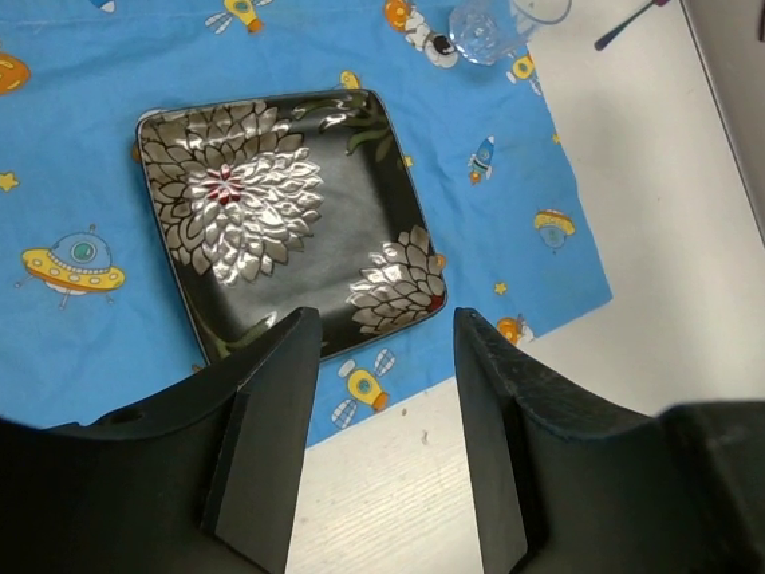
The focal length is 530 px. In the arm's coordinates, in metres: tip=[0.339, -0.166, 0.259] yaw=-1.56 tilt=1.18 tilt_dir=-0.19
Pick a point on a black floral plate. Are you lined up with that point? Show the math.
Black floral plate: at (286, 204)
Going straight down, the gripper lands at: (238, 360)
Gap right in the image ≈ 0.024 m
Gap up in the image ≈ 0.115 m
Image right, in the arm's axes = (cos(yaw), sin(yaw)) = (cos(-1.56), sin(-1.56)) = (0.011, -1.000)
Image up, in the arm's axes = (-sin(yaw), cos(yaw)) = (1.000, 0.011)
Move = gap right × image right + gap up × image up = 0.024 × (0.011, -1.000) + 0.115 × (1.000, 0.011) = (0.115, -0.023) m
Target = tip + move = (0.339, -0.166) + (0.115, -0.023) = (0.454, -0.189) m
Distance to move = √(0.115² + (-0.023)²) = 0.117 m
Lined up (within 0.02 m)? 0.117 ≥ 0.02, so no
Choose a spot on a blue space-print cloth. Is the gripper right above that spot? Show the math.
Blue space-print cloth: at (71, 58)
Going straight down, the gripper lands at: (238, 360)
Gap right in the image ≈ -0.126 m
Gap up in the image ≈ 0.195 m
Image right, in the arm's axes = (cos(yaw), sin(yaw)) = (cos(-1.56), sin(-1.56)) = (0.011, -1.000)
Image up, in the arm's axes = (-sin(yaw), cos(yaw)) = (1.000, 0.011)
Move = gap right × image right + gap up × image up = -0.126 × (0.011, -1.000) + 0.195 × (1.000, 0.011) = (0.194, 0.128) m
Target = tip + move = (0.339, -0.166) + (0.194, 0.128) = (0.533, -0.038) m
Distance to move = √(0.194² + 0.128²) = 0.232 m
Lined up (within 0.02 m)? 0.232 ≥ 0.02, so no
